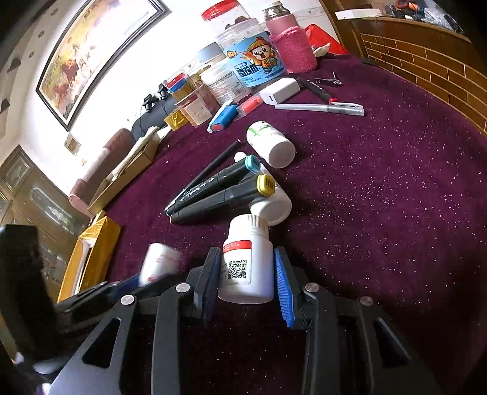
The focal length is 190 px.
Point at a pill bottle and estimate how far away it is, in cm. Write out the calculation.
Position in the image: (248, 258)
Edges: (222, 257), (273, 261)
Span in the image = sqrt((273 - 222)^2 + (261 - 257)^2) = 51 px
True span: about 3.1 cm
Distance = focal length * true span / span in the image = 190 * 3.1 / 51 = 11.5 cm
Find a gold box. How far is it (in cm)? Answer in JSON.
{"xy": [91, 252], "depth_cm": 23.7}
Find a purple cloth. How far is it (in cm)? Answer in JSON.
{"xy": [380, 197], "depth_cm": 11.2}
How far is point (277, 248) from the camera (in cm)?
11.7
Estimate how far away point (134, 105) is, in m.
1.45
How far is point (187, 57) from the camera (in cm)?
118.0
